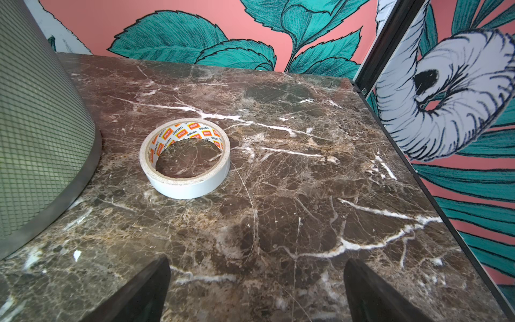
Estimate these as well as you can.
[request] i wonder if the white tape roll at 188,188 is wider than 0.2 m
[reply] no
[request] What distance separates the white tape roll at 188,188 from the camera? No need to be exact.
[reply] 0.17 m
